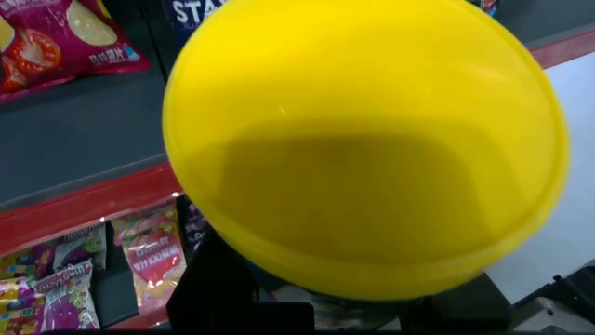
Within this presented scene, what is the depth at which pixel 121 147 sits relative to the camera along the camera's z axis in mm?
302

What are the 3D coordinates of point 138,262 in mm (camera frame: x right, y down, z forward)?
(-327, 188, 615)

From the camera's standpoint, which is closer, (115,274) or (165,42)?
(165,42)

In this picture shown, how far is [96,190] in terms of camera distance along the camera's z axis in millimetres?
275

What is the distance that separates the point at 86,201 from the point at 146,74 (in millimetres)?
181

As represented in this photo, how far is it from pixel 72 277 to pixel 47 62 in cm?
44.1

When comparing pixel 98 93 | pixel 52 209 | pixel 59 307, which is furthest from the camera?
pixel 59 307

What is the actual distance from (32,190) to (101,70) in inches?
6.86

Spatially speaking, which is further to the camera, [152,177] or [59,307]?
[59,307]

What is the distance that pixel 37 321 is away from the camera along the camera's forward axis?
22.21 inches

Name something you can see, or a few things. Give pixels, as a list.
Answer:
- yellow lid (363, 140)

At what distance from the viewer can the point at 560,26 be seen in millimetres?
452

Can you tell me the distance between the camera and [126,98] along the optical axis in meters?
0.352

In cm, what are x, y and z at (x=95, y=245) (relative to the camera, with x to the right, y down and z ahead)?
(-44.6, 16.3, 65.9)

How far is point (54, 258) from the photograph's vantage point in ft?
2.104

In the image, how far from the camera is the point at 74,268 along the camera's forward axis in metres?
0.592

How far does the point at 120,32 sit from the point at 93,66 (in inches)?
2.17

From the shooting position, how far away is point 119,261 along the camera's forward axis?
0.648 metres
